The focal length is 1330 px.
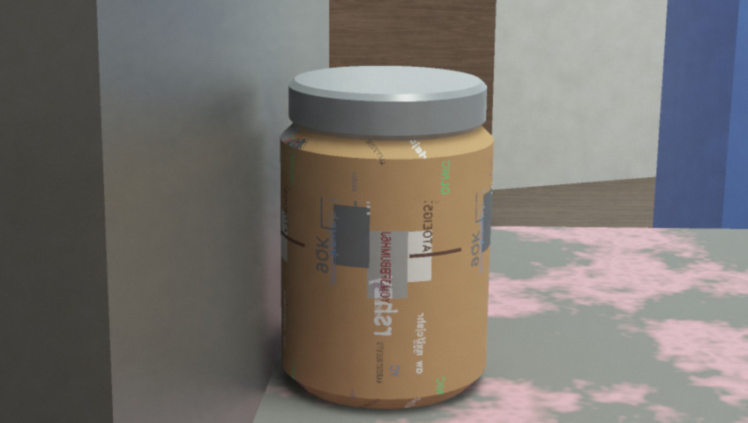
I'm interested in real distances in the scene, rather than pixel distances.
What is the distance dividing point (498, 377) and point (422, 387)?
4.6 cm

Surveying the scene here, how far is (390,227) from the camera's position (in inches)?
16.86

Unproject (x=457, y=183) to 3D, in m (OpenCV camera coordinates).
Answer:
(0.027, -0.009, 0.433)

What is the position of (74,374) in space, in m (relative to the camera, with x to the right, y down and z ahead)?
(-0.058, 0.032, 0.259)

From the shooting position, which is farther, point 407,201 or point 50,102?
point 407,201

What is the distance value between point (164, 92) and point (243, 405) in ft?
0.49

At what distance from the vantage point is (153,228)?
29.0 cm

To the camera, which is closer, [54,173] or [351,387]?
[54,173]

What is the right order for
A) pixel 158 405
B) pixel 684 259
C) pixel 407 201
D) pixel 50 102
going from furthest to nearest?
1. pixel 684 259
2. pixel 407 201
3. pixel 158 405
4. pixel 50 102

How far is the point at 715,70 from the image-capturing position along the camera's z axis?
68.26 inches

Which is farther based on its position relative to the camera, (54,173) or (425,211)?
(425,211)

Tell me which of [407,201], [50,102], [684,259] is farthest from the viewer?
[684,259]

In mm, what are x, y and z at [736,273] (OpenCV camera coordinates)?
(165, 28, 608)

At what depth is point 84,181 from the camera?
0.25 meters

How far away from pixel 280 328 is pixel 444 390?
7.8 centimetres

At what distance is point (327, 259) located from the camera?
0.44m

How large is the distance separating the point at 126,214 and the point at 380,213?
16.9cm

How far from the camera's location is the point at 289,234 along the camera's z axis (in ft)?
1.48

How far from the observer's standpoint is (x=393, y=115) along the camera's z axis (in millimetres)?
422

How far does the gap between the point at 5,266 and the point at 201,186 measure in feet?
0.30

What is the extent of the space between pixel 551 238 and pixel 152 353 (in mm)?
396

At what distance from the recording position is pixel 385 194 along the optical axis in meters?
0.43

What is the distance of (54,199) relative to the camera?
0.25 meters
